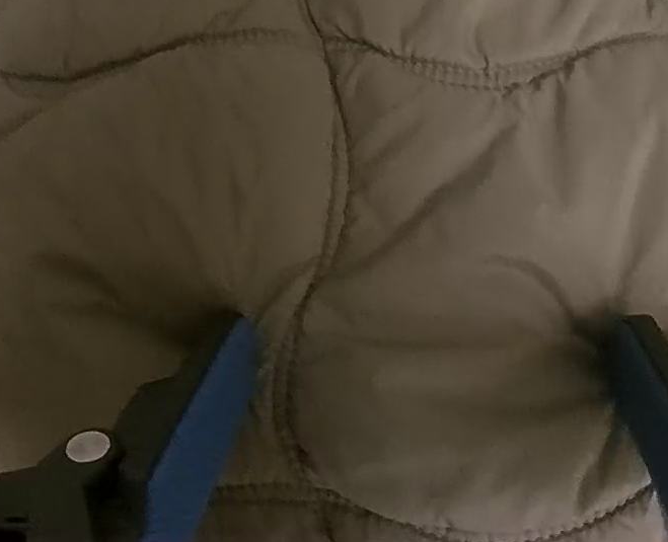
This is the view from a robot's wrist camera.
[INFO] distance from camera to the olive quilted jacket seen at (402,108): 4.9 inches.
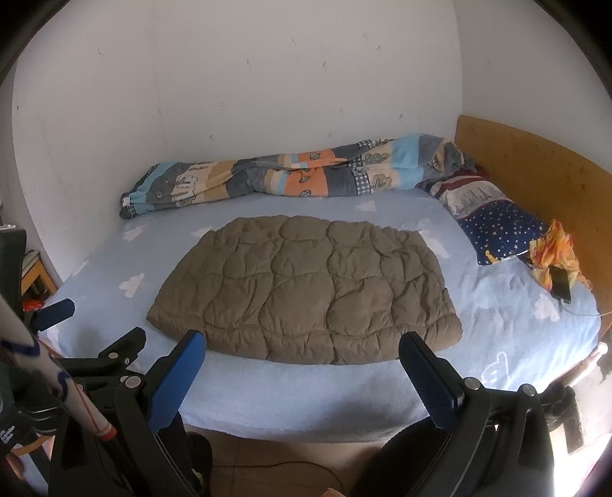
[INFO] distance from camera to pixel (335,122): 46.4 inches.
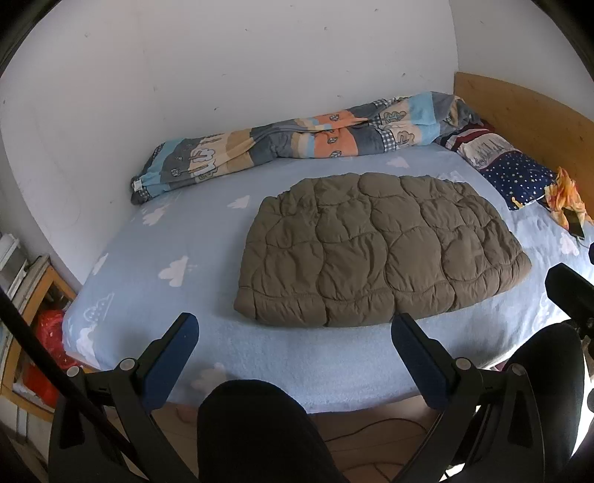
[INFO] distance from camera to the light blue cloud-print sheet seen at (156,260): 22.4 inches.
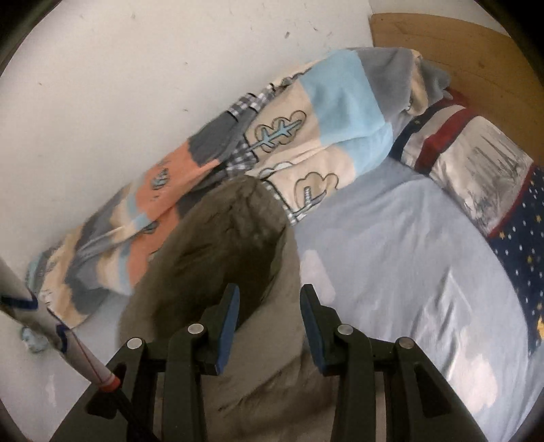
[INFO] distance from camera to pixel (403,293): 9.4 inches.
